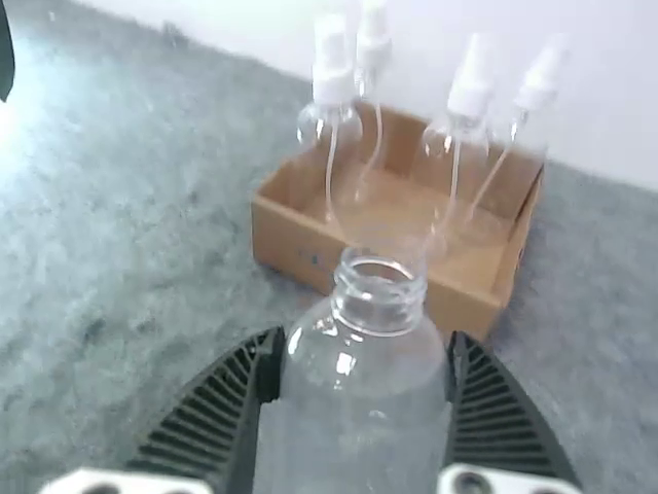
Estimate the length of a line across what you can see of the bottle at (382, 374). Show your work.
Real size ~ 4.1 cm
Opposite edges: (283, 368), (443, 378)
Size in pixels = sqrt((443 - 283)**2 + (378 - 368)**2) = 160 px
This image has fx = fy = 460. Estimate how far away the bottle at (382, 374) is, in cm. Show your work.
Distance from the camera = focal length * real size / size in pixels = 460 * 4.1 / 160 = 11.8 cm
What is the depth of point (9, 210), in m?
0.33
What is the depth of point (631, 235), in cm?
36.9
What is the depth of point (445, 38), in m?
0.44
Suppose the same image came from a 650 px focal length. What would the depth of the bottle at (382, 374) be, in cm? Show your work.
Distance from the camera = focal length * real size / size in pixels = 650 * 4.1 / 160 = 16.7 cm
